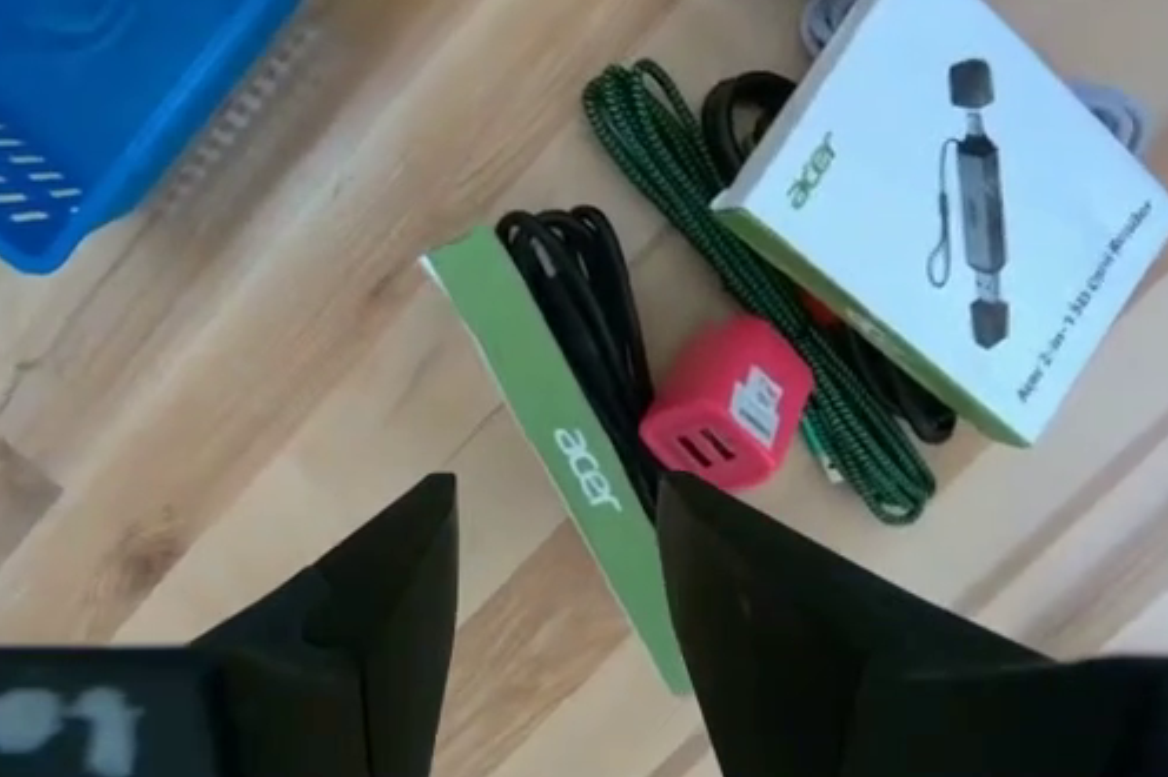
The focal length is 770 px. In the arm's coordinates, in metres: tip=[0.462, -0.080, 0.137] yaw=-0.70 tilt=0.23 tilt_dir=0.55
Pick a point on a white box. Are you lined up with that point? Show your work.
White box: pixel (945, 168)
Going straight down, the gripper lands at: (527, 429)
Offset right in the picture ≈ 0.115 m
Offset up in the picture ≈ 0.060 m
Picture right, in the arm's axes = (cos(yaw), sin(yaw)) = (cos(-0.70), sin(-0.70)) = (0.765, -0.644)
Picture up, in the arm's axes = (-sin(yaw), cos(yaw)) = (0.644, 0.765)
Move = offset right * picture right + offset up * picture up = 0.115 * (0.765, -0.644) + 0.060 * (0.644, 0.765) = (0.127, -0.028) m
Goal = tip + move = (0.462, -0.080) + (0.127, -0.028) = (0.589, -0.108) m
Distance to move = sqrt(0.127^2 + (-0.028)^2) = 0.130 m
Lined up (within 0.02 m)? 0.130 >= 0.02, so no
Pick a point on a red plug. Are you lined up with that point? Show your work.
Red plug: pixel (731, 406)
Going straight down, the gripper lands at: (527, 429)
Offset right in the picture ≈ 0.059 m
Offset up in the picture ≈ -0.002 m
Picture right, in the arm's axes = (cos(yaw), sin(yaw)) = (cos(-0.70), sin(-0.70)) = (0.765, -0.644)
Picture up, in the arm's axes = (-sin(yaw), cos(yaw)) = (0.644, 0.765)
Move = offset right * picture right + offset up * picture up = 0.059 * (0.765, -0.644) + (-0.002) * (0.644, 0.765) = (0.044, -0.040) m
Goal = tip + move = (0.462, -0.080) + (0.044, -0.040) = (0.506, -0.120) m
Distance to move = sqrt(0.044^2 + (-0.040)^2) = 0.059 m
Lined up (within 0.02 m)? 0.059 >= 0.02, so no
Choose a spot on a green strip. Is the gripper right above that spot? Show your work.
Green strip: pixel (568, 467)
Going straight down, the gripper lands at: (527, 429)
Offset right in the picture ≈ 0.010 m
Offset up in the picture ≈ -0.009 m
Picture right, in the arm's axes = (cos(yaw), sin(yaw)) = (cos(-0.70), sin(-0.70)) = (0.765, -0.644)
Picture up, in the arm's axes = (-sin(yaw), cos(yaw)) = (0.644, 0.765)
Move = offset right * picture right + offset up * picture up = 0.010 * (0.765, -0.644) + (-0.009) * (0.644, 0.765) = (0.002, -0.013) m
Goal = tip + move = (0.462, -0.080) + (0.002, -0.013) = (0.464, -0.093) m
Distance to move = sqrt(0.002^2 + (-0.013)^2) = 0.013 m
Lined up (within 0.02 m)? 0.013 < 0.02, so yes
